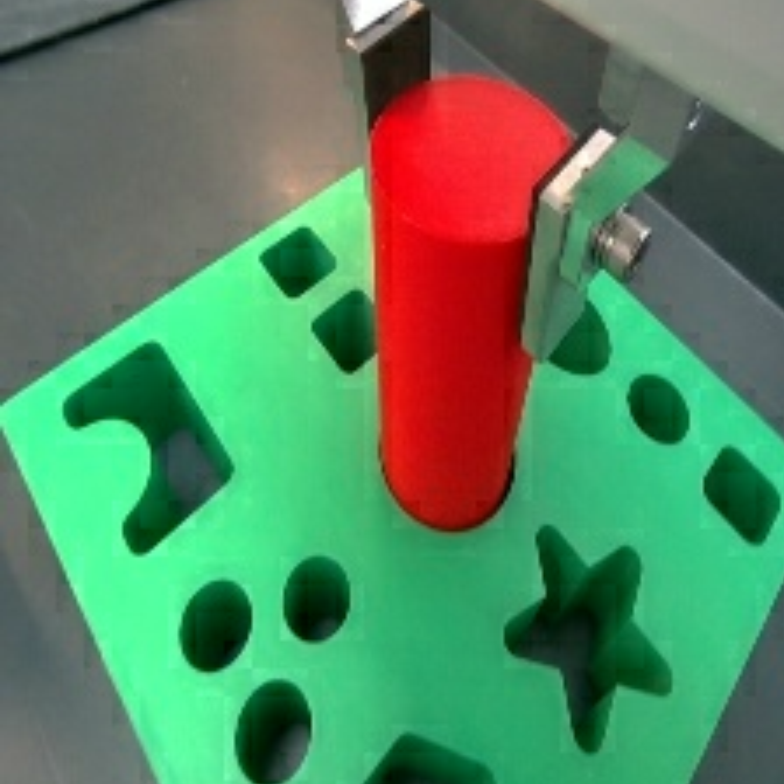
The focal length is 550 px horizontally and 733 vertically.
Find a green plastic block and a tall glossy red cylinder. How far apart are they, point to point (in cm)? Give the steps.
Green plastic block: at (204, 477), depth: about 24.6 cm
Tall glossy red cylinder: at (456, 162), depth: about 13.2 cm
Difference in the image plane: about 13.4 cm
Depth difference = 24.6 - 13.2 = 11.4 cm
Distance = sqrt(difference in the image plane^2 + depth difference^2) = sqrt(13.4^2 + 11.4^2) = 17.6 cm
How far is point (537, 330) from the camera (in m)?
0.130
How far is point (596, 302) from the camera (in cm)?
25.6
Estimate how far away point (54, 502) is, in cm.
18.6
